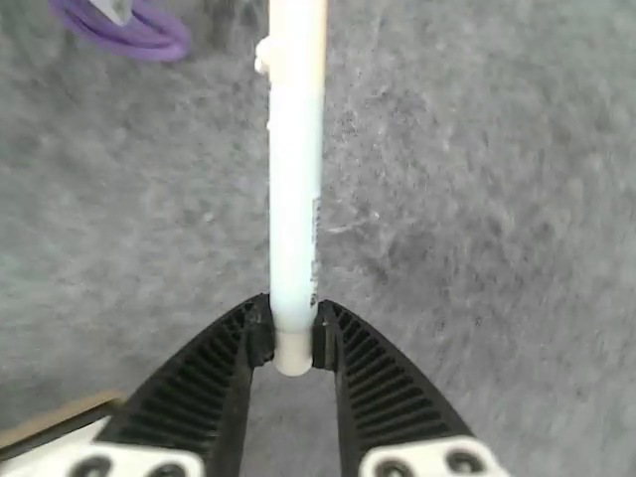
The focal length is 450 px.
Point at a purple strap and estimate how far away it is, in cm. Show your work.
Location: (130, 28)
Endpoints: (71, 30), (187, 30)
Span in pixels = 187 - 71 = 116 px
Physical span: about 4.9 cm
Distance from the camera = focal length * physical span / span in pixels = 450 * 4.9 / 116 = 19.0 cm
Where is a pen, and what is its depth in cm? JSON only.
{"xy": [295, 160], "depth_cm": 10.6}
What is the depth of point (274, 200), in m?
0.113
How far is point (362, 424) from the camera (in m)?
0.086
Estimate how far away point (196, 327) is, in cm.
22.4
